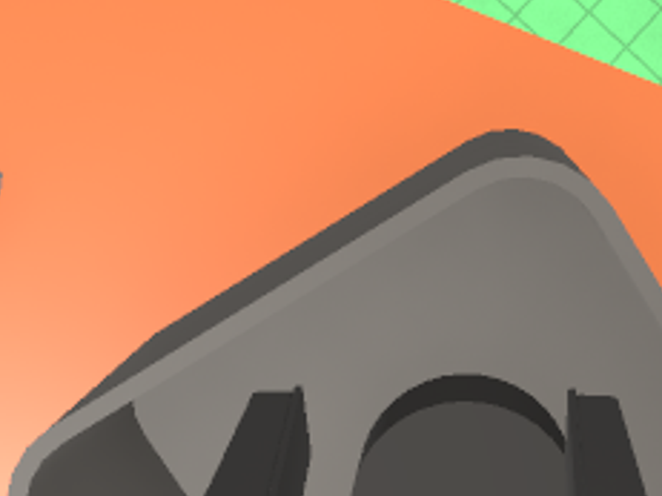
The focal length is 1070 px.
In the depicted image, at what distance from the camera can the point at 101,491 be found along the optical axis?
253 mm

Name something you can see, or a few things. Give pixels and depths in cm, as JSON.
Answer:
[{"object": "bin", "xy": [356, 356], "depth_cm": 27.5}]

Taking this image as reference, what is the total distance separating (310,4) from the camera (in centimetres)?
26.3

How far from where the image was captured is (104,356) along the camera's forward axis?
0.29 metres

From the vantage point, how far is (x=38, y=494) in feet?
0.74

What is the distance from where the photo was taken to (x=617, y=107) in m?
0.26
